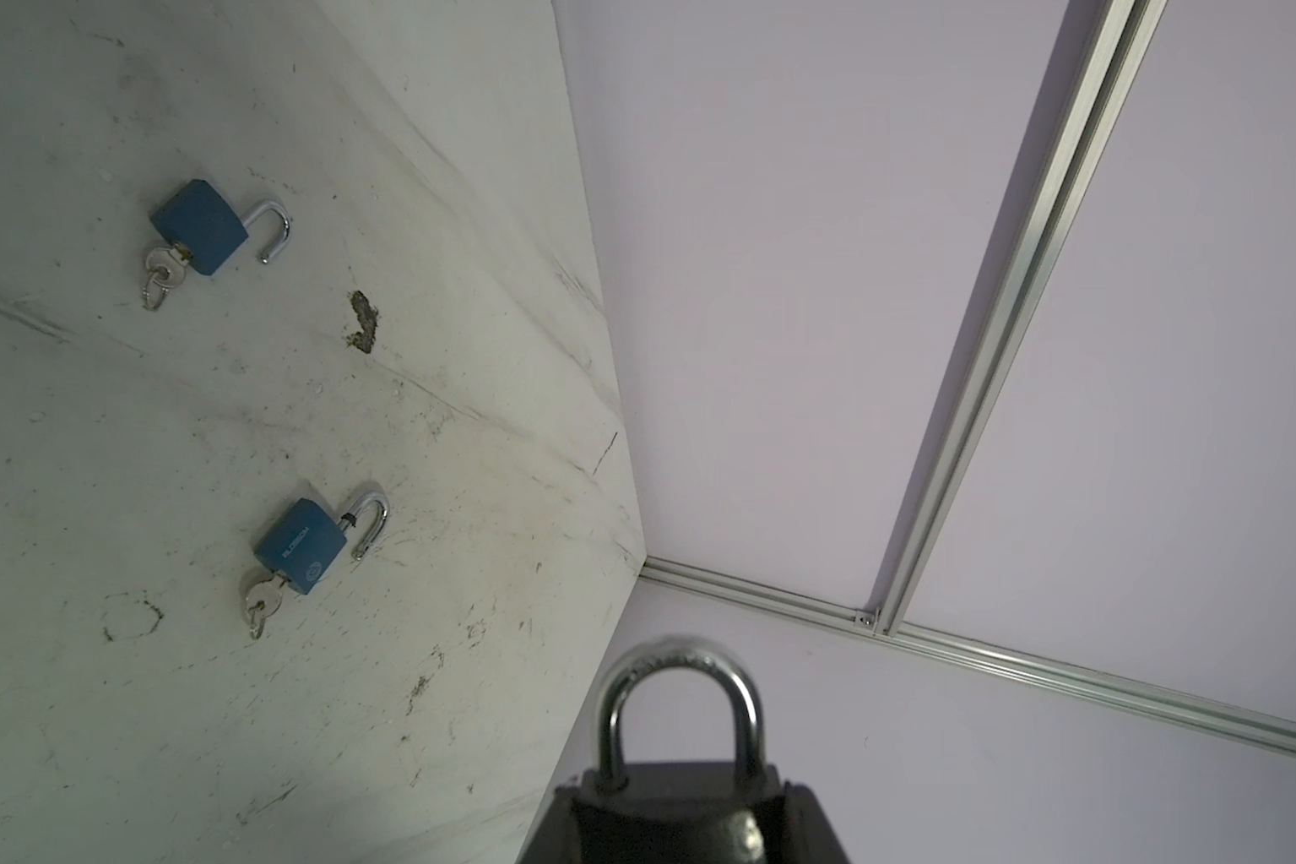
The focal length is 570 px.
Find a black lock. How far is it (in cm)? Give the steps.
Position in the image: (680, 825)
Edges: (577, 807), (782, 807)
Apparent size = 782 - 577 = 205 px
Actual size ≈ 3.2 cm
Distance = focal length × actual size / apparent size = 570 × 3.2 / 205 = 8.9 cm
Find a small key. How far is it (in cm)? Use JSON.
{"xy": [264, 596], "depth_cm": 29.3}
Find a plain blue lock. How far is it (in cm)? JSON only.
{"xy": [197, 223], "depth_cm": 22.7}
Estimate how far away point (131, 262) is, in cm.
21.7
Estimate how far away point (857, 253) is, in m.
0.506
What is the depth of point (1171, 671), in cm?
74.3
